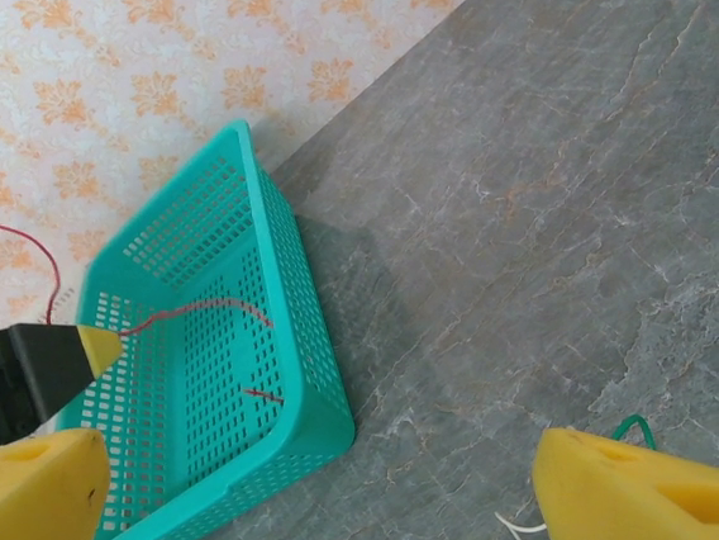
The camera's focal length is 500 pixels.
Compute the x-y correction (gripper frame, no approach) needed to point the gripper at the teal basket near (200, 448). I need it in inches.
It's 4.2 inches to the left and 10.6 inches down.
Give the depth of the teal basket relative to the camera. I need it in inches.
17.6 inches, roughly.
